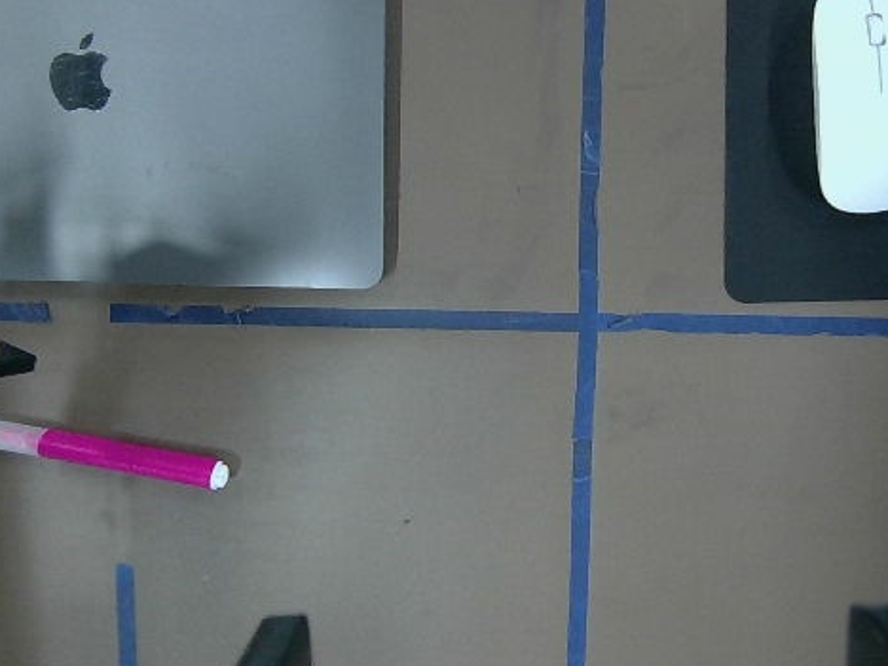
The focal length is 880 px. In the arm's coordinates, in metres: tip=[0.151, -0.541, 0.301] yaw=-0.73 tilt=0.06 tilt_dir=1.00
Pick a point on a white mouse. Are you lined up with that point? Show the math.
White mouse: pixel (873, 37)
Where the gripper would land: (539, 391)
Offset right in the picture ≈ 0.163 m
Offset up in the picture ≈ 0.172 m
Picture right, in the arm's axes = (cos(yaw), sin(yaw)) = (cos(-0.73), sin(-0.73)) = (0.745, -0.667)
Picture up, in the arm's axes = (-sin(yaw), cos(yaw)) = (0.667, 0.745)
Move = offset right × picture right + offset up × picture up = 0.163 × (0.745, -0.667) + 0.172 × (0.667, 0.745) = (0.236, 0.019) m
Goal = tip + move = (0.151, -0.541) + (0.236, 0.019) = (0.387, -0.522) m
Length of the move = √(0.236² + 0.019²) = 0.237 m
Lined up (within 0.02 m)? 0.237 ≥ 0.02, so no
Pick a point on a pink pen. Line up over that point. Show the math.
Pink pen: pixel (190, 469)
Where the gripper would land: (539, 391)
Offset right in the picture ≈ -0.183 m
Offset up in the picture ≈ -0.037 m
Picture right, in the arm's axes = (cos(yaw), sin(yaw)) = (cos(-0.73), sin(-0.73)) = (0.745, -0.667)
Picture up, in the arm's axes = (-sin(yaw), cos(yaw)) = (0.667, 0.745)
Move = offset right × picture right + offset up × picture up = -0.183 × (0.745, -0.667) + (-0.037) × (0.667, 0.745) = (-0.161, 0.094) m
Goal = tip + move = (0.151, -0.541) + (-0.161, 0.094) = (-0.010, -0.447) m
Length of the move = √((-0.161)² + 0.094²) = 0.186 m
Lined up to begin with (within 0.02 m)? 0.186 ≥ 0.02, so no
